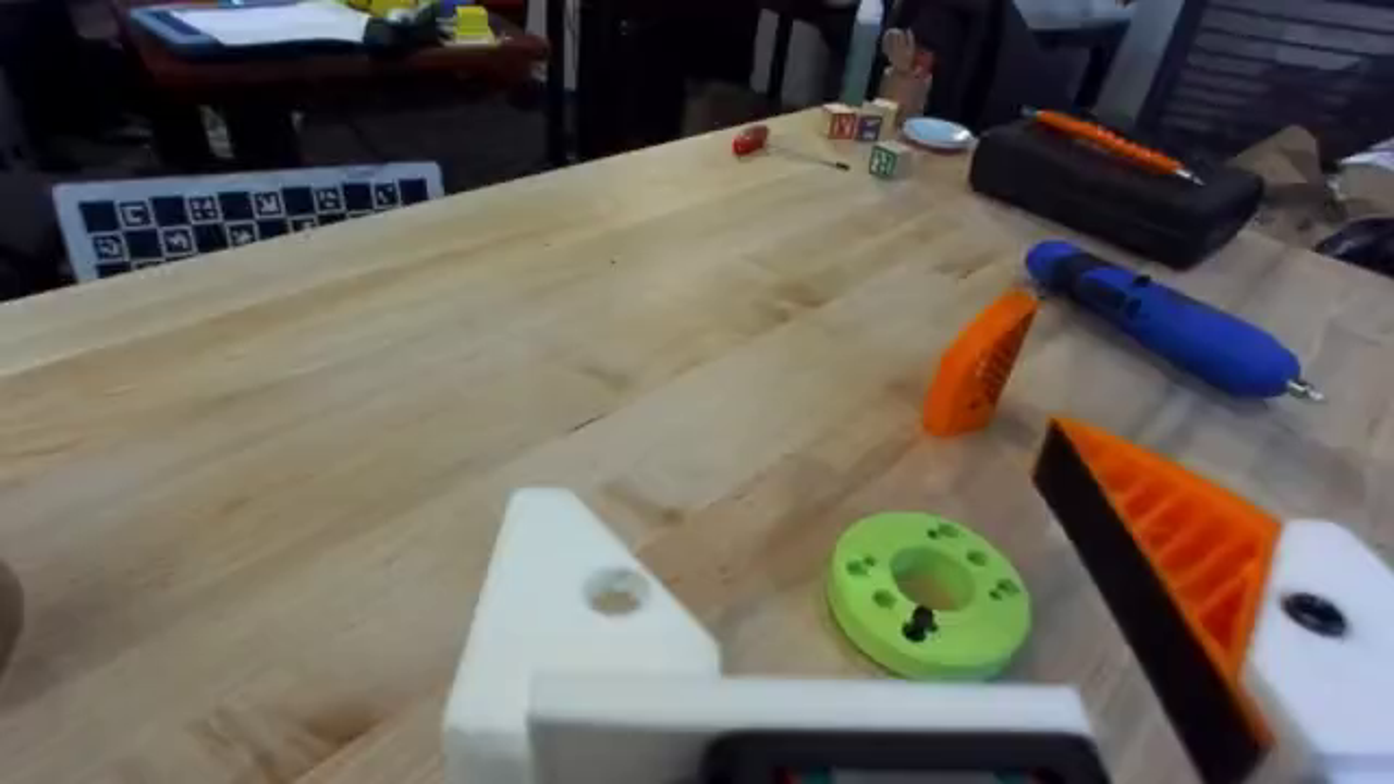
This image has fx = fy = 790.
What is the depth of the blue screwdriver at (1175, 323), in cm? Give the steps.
Actual size ≈ 4.2 cm
Edges: (1161, 353), (1189, 298)
Size in the image = sqrt((1189 - 1161)^2 + (353 - 298)^2) = 62 px
Distance from the camera = focal length * actual size / size in the image = 790 * 4.2 / 62 = 53.5 cm
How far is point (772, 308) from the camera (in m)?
0.58
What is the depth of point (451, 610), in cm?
34.0
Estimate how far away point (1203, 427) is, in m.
0.51
